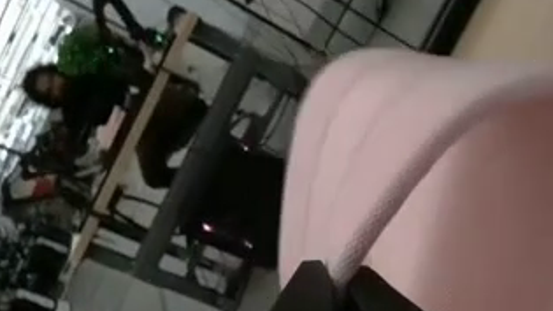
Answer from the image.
Find which of the spot at x=232, y=4 and the spot at x=469, y=208 lies farther from the camera.
a) the spot at x=469, y=208 b) the spot at x=232, y=4
=> b
Guess how far the spot at x=206, y=120 is from the lens.
a) 5.14 m b) 2.58 m
=> b
how far away is the spot at x=232, y=4 from the spot at x=50, y=79
a) 0.95 m b) 1.50 m
=> a
Could you estimate how far the spot at x=4, y=106 is from the camera?
a) 7.66 m b) 4.92 m c) 11.91 m d) 3.16 m
=> d
What distance is the spot at x=271, y=44 from the camera at?
a) 9.08 m b) 4.24 m c) 2.90 m d) 6.21 m
=> c
How far back from the lens is the spot at x=283, y=92?
a) 1.73 m b) 2.85 m
=> b
How far would I have to move to get from the spot at x=283, y=92 to the spot at x=4, y=106 in a straight line?
a) 1.57 m b) 0.81 m
=> a
How far into the scene is the spot at x=50, y=79, counting from the camera?
a) 2.59 m b) 1.50 m c) 0.50 m d) 0.86 m
=> a
